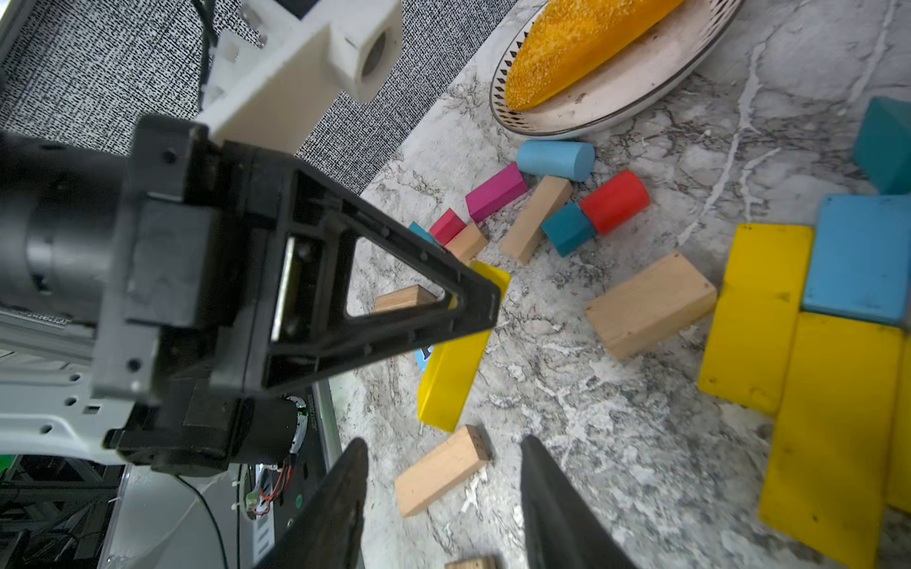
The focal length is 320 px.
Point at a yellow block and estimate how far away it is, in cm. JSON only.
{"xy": [748, 350], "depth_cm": 15.7}
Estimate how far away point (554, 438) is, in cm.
20.8
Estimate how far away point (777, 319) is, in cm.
15.5
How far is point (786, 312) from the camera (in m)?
0.15
